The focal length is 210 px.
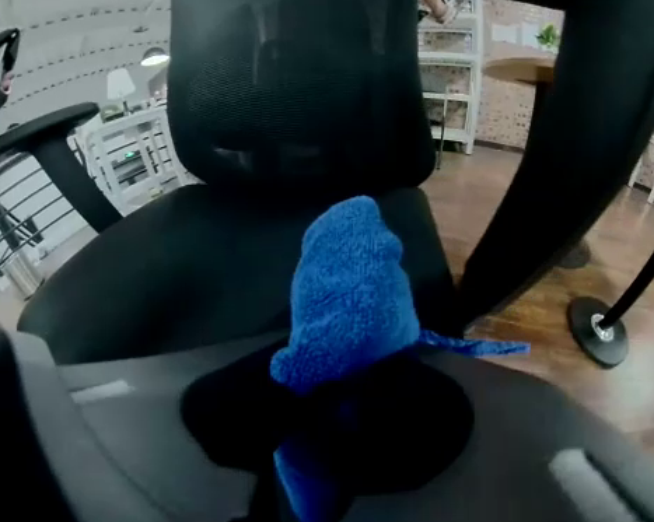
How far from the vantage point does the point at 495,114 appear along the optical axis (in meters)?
1.67

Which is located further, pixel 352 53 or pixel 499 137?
pixel 499 137

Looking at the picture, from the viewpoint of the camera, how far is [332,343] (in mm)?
73

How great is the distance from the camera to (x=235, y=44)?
0.19 meters

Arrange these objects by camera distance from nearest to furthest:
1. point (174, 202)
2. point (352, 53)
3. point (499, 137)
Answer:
point (352, 53), point (174, 202), point (499, 137)

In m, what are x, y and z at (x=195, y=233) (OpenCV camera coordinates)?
(-0.172, -0.032, 0.251)

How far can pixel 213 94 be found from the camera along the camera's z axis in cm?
24.6

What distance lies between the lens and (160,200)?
32.3 cm

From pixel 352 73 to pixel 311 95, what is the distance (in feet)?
0.20

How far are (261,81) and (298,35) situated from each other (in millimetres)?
82

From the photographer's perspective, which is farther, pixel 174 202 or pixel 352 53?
pixel 174 202

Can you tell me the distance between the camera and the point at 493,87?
4.852 ft

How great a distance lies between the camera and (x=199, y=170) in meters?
0.35

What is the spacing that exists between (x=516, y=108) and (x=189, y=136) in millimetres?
3071

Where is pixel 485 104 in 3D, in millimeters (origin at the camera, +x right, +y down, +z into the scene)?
(1845, -1740, 1655)

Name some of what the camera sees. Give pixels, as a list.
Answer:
- seat (175, 279)
- cloth (350, 290)

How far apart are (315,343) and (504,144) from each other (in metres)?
3.12

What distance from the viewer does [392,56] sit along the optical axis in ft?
0.57
